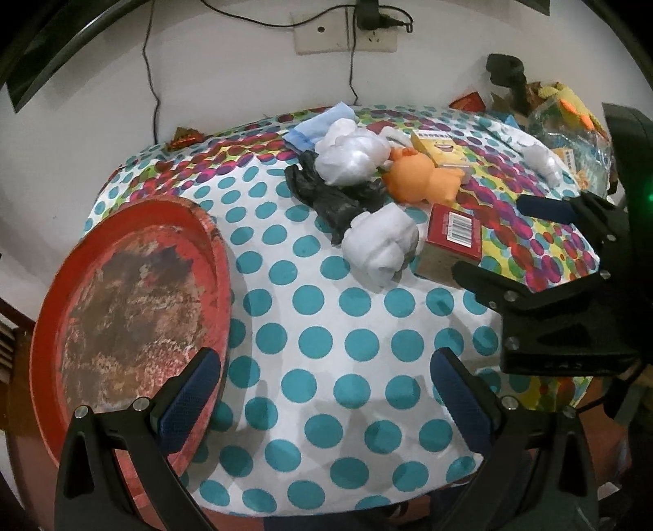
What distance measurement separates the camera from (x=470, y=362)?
0.159m

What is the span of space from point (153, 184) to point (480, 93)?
0.658 m

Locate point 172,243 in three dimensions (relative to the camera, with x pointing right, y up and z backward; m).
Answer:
(-0.169, 0.038, -0.241)

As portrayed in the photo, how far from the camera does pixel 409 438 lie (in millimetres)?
137

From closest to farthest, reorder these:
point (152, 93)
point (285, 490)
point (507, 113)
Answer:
point (285, 490) < point (152, 93) < point (507, 113)

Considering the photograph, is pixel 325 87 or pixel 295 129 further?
pixel 325 87

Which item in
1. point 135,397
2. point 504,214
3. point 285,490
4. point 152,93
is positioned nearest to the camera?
point 285,490

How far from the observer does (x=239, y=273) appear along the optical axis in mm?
214

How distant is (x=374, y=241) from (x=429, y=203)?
0.122 m

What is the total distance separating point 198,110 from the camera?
1.106 ft

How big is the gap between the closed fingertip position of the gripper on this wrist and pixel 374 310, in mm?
69

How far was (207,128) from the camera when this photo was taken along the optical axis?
1.226 ft

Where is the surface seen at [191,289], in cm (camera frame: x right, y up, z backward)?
(-12.3, -1.1, -20.8)

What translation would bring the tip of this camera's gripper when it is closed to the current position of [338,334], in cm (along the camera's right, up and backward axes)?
(1.0, -0.7, -5.0)

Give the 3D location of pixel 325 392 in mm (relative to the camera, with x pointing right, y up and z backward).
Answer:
(0, -79, -159)

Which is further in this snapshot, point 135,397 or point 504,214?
point 504,214

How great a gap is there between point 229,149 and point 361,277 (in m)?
0.283

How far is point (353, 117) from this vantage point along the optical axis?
282 mm

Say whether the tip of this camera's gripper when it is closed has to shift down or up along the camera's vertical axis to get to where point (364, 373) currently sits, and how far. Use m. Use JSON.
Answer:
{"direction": "down", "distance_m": 0.032}

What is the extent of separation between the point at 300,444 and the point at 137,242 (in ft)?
0.950

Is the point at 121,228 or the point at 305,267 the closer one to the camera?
the point at 305,267

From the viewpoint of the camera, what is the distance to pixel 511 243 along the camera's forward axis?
21.0 cm

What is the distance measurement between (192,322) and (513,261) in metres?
0.306

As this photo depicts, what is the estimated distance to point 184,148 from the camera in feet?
1.200

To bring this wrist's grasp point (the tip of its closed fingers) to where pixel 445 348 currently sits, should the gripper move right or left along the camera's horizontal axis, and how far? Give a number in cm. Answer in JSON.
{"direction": "right", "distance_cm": 5.6}

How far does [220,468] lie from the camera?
0.131 metres

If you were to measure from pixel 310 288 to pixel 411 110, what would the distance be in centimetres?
40.3
